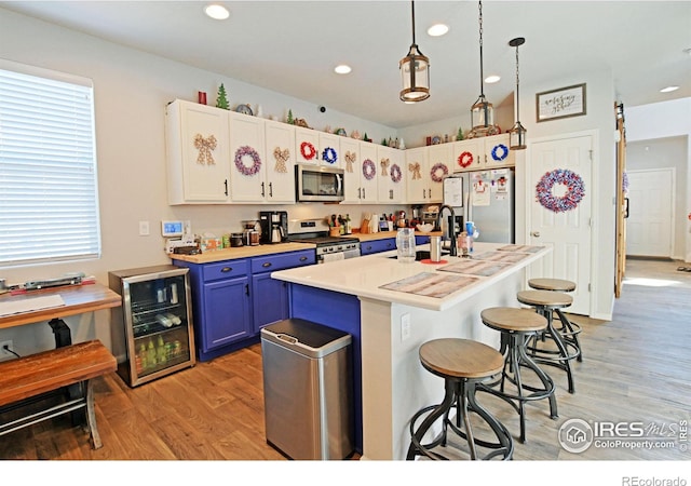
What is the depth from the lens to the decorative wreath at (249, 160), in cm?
356.8
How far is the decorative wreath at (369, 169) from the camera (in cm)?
508.6
